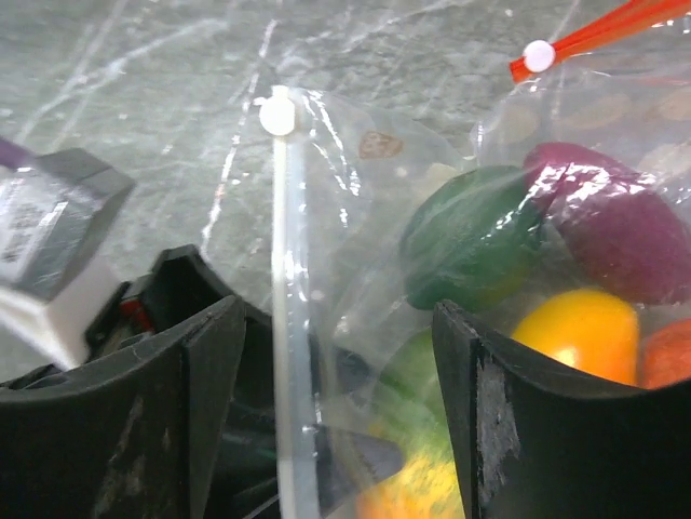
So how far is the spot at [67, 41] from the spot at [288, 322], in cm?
32.2 cm
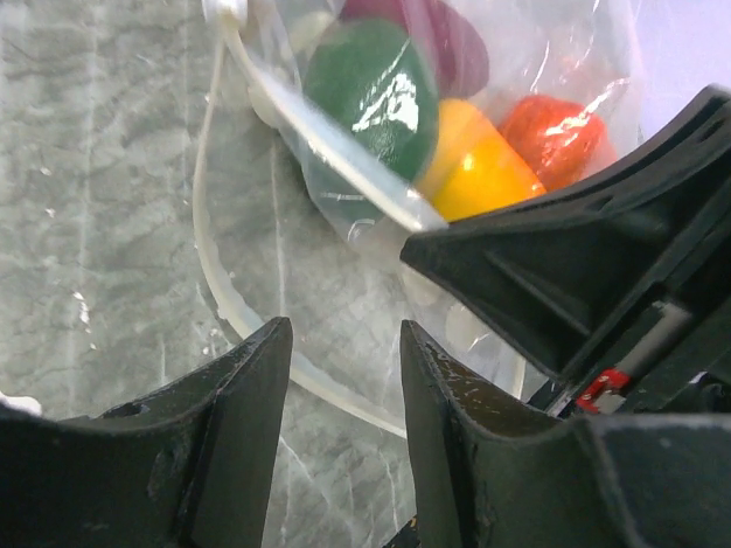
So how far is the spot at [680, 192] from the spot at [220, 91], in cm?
18.4 cm
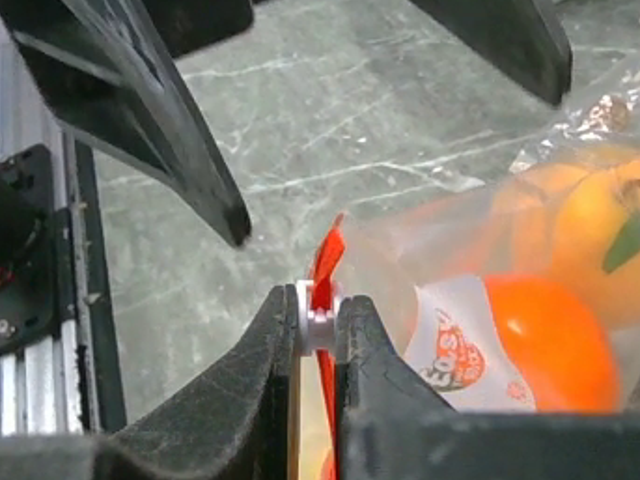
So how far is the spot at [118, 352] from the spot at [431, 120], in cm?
27.0 cm
